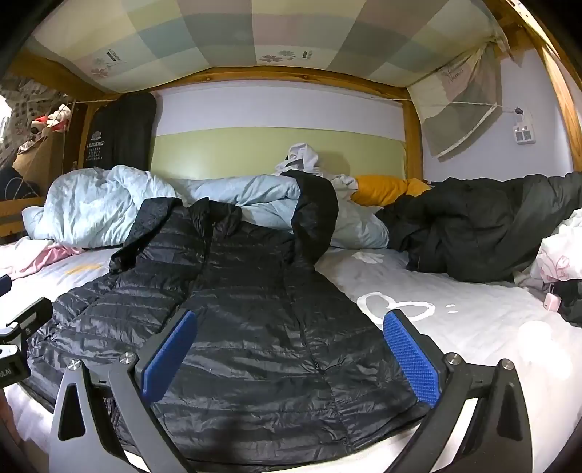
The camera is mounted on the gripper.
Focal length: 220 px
Is the gap between the camera and the point at 344,157 smaller than 2000 mm? yep
Which is closer: the point at 362,360, the point at 282,271? point at 362,360
From where this photo was taken, how far away is the point at 221,120? Use mm. Number only. 994
